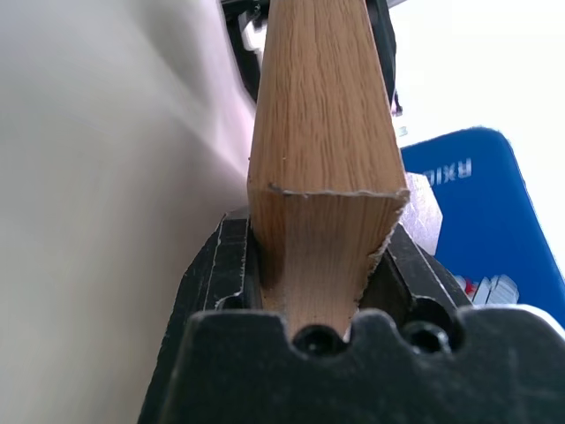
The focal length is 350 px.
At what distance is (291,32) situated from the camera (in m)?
0.09

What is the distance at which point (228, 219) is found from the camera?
89 millimetres

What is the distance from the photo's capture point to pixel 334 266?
0.243ft

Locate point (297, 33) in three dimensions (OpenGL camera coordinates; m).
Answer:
(0.005, 0.044, -0.084)

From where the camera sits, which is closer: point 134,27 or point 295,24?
point 295,24

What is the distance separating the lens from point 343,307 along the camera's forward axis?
8.7 cm

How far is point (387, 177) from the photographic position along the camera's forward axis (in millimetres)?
61

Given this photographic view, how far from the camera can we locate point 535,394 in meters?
0.04

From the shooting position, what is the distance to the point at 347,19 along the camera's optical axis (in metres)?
0.09

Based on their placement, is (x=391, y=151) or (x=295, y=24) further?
(x=295, y=24)

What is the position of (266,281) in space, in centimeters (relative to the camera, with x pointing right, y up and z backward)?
(-0.3, -1.7, -8.3)

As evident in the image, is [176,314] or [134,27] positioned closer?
[176,314]

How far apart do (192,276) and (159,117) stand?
0.10 metres

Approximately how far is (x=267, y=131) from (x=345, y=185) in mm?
20

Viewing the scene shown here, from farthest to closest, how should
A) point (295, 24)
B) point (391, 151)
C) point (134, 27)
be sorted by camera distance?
1. point (134, 27)
2. point (295, 24)
3. point (391, 151)

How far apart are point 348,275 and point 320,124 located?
33 millimetres

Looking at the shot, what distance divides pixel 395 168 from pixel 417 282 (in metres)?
0.02

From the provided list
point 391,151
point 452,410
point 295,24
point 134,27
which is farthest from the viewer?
point 134,27

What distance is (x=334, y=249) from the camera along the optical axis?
0.07 m

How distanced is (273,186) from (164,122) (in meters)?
0.10

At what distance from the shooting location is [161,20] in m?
0.17

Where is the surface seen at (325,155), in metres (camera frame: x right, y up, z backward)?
(0.009, 0.011, -0.065)
